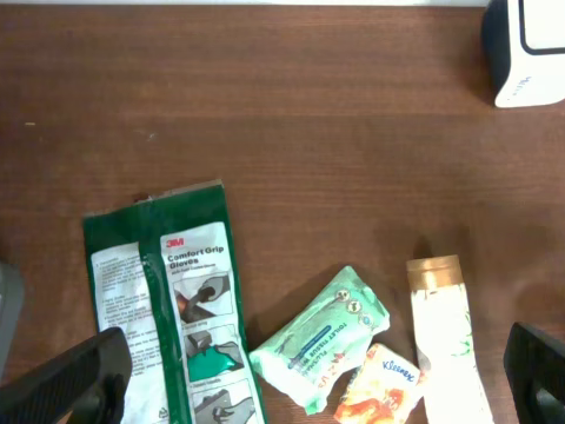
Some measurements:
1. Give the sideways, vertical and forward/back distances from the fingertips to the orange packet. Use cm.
5.4 cm to the right / 20.9 cm down / 15.2 cm forward
